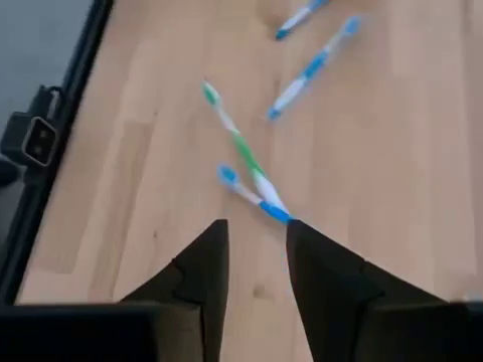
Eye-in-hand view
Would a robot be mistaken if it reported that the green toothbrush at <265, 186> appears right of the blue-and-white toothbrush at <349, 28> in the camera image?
yes
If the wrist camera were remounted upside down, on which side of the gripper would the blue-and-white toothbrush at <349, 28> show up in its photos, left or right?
left
